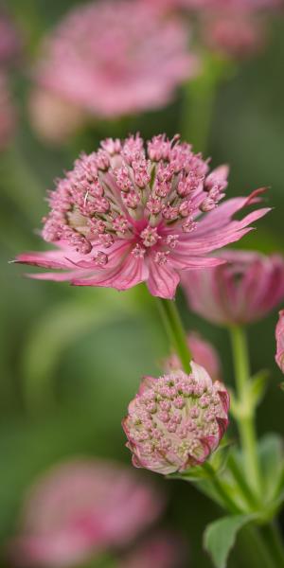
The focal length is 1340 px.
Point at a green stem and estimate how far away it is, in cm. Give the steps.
Location: (245, 409)
Endpoints: (236, 326), (257, 492)
Span in the image = √((257 - 236)² + (492 - 326)²) = 167 px
Real span ≈ 2.1 cm
Distance from the camera = focal length × real span / span in the image = 1340 × 2.1 / 167 = 16.9 cm
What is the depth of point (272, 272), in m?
0.16
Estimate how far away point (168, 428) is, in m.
0.14
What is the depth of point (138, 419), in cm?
14.0
